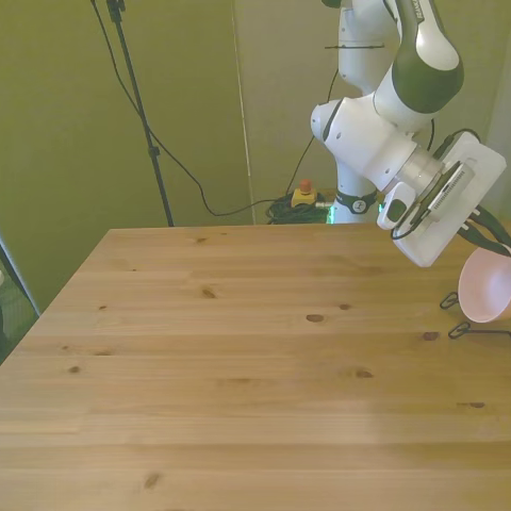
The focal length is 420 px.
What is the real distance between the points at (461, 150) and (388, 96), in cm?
13.2
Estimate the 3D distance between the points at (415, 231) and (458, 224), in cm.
6.2
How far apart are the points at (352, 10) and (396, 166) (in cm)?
33.6
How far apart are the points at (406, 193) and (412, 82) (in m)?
0.146
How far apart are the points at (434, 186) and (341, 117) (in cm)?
16.7
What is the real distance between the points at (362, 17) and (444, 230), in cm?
39.1
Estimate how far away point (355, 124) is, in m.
0.597
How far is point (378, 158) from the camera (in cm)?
59.9
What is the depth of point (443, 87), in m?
0.553
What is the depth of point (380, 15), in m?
0.682
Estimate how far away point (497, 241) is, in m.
0.623
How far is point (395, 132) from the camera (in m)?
0.611
